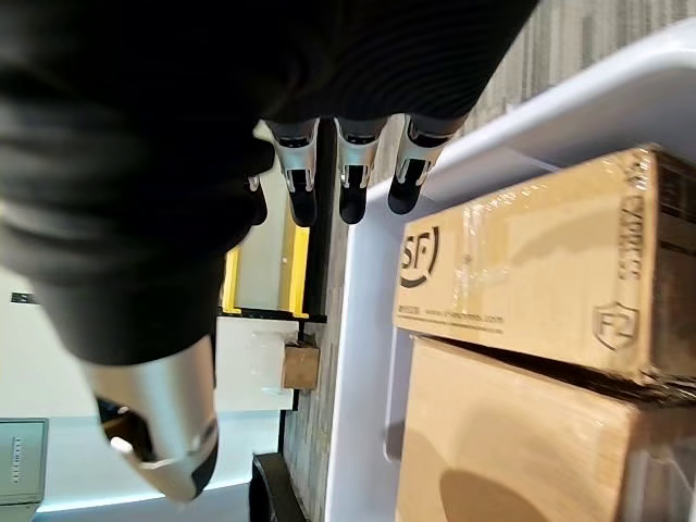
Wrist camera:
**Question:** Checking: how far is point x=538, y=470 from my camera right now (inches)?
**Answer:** About 9.9 inches from the camera.

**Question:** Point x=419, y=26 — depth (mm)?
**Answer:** The depth is 61 millimeters.

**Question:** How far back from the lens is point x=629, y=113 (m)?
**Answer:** Looks like 0.204 meters.

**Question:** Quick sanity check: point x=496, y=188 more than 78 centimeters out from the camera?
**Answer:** no

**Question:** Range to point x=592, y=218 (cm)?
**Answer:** Its depth is about 23.4 centimeters.

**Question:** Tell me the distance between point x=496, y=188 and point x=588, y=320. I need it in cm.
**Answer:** approx 16.4 centimeters

